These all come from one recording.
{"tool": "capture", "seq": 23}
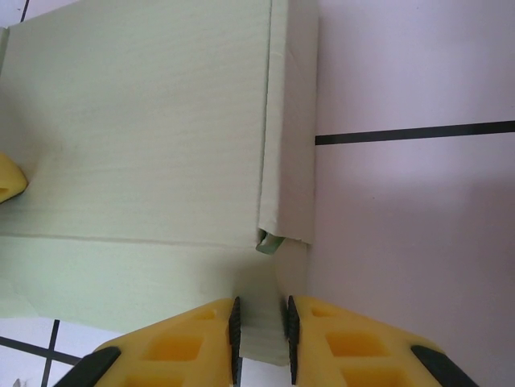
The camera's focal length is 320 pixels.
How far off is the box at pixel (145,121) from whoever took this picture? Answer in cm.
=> 11.6
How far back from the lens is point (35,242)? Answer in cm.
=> 12.8
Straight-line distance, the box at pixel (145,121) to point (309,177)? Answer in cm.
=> 6.3
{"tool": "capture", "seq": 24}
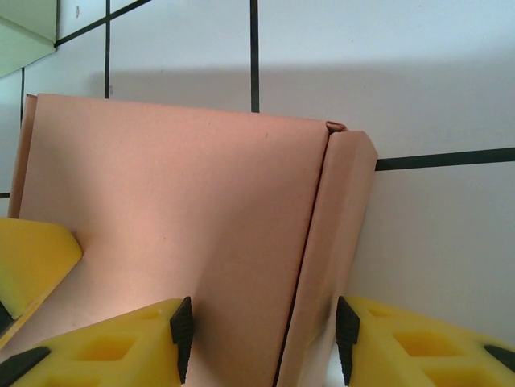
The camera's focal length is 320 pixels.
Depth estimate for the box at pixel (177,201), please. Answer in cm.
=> 10.2
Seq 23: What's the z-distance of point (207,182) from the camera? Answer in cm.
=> 10.0
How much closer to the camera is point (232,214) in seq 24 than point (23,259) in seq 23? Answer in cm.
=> 4.3
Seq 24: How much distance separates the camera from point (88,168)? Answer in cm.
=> 12.6
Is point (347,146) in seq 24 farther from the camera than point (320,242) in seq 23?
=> nope
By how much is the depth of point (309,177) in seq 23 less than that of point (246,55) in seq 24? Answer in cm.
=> 2.2
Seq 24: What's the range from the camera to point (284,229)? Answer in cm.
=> 8.3
